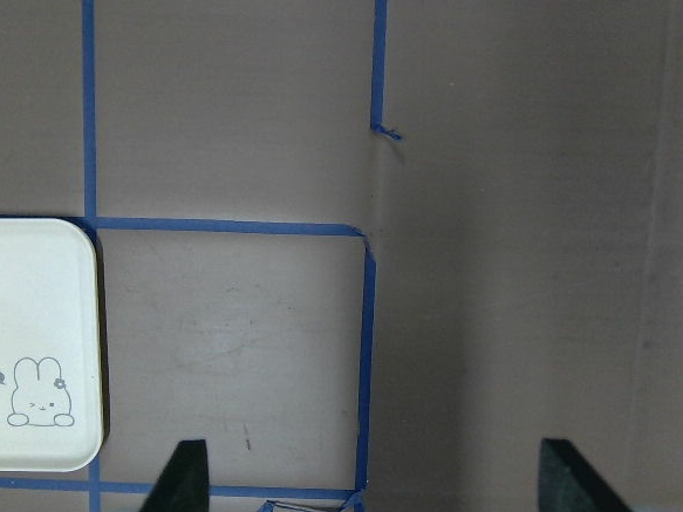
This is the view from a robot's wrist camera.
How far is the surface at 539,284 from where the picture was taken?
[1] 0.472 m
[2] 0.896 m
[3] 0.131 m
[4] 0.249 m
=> [1]
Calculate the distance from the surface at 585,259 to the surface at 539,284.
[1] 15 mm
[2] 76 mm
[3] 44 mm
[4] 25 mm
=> [3]
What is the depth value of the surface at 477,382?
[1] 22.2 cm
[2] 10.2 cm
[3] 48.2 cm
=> [3]
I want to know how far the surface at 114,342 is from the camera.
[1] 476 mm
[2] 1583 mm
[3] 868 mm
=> [1]
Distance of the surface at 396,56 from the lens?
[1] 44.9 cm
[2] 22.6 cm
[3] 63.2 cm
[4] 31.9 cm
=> [1]
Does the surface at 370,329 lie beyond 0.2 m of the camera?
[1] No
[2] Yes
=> [2]
